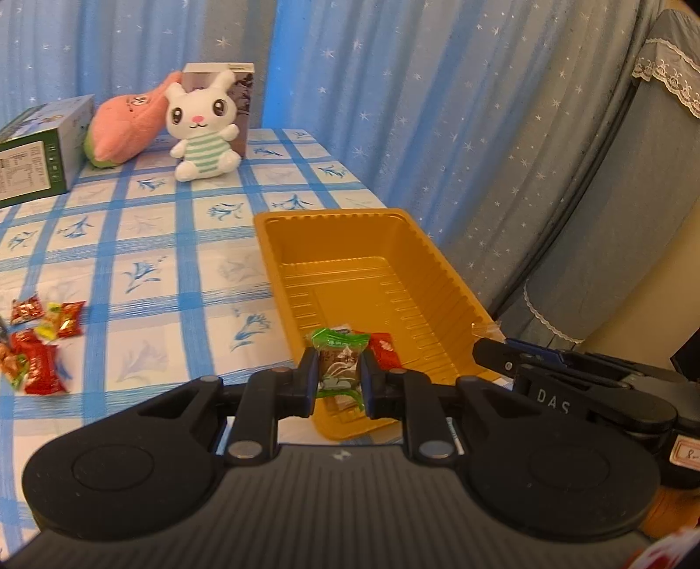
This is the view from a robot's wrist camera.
Need depth of pixel <394, 160> from the camera. No need to be exact.
roughly 35 inches

Is it pixel <225, 405> or pixel <108, 328> that's closer to the camera?
pixel <225, 405>

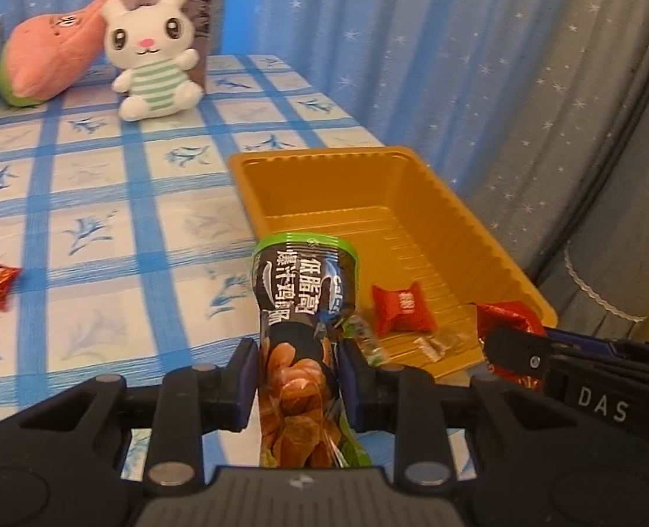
Need depth of pixel <211, 503> from the camera. No need to be exact.
roughly 2 inches

Is it pixel <45, 75> or pixel <309, 28> that's closer to the camera?
pixel <45, 75>

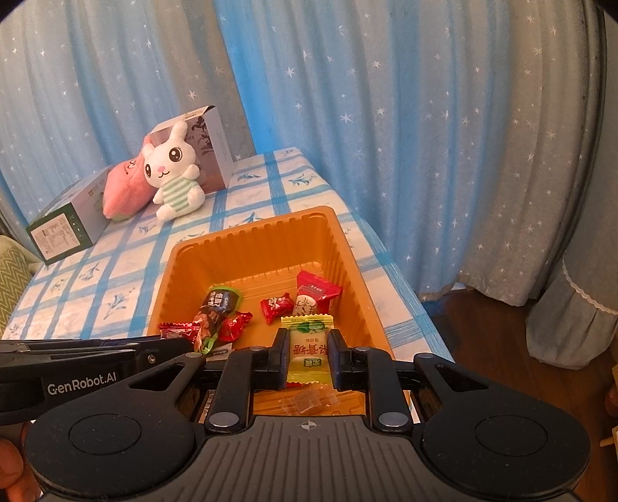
Need depth of pixel <455, 94> from the camera. No need to be exact.
roughly 25 inches

Is it pixel <483, 326> or pixel <391, 62> that's closer to the camera?
pixel <391, 62>

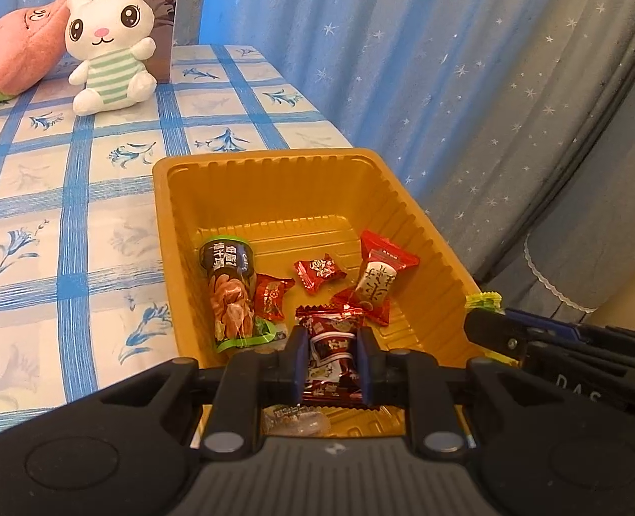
Need depth of pixel <417, 367> from the camera. No need to be exact.
roughly 4 inches

Is it pixel <295, 140> or pixel <615, 19> that's closer to the camera?
pixel <295, 140>

